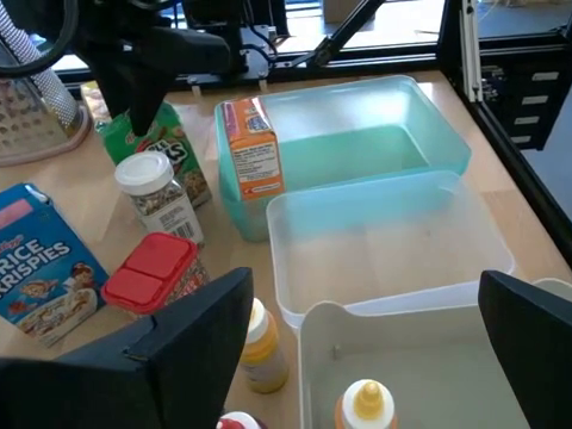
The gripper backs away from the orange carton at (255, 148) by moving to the right.
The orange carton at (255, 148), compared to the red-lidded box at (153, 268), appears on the right side in the image.
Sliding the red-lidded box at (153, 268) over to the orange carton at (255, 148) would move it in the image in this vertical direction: up.
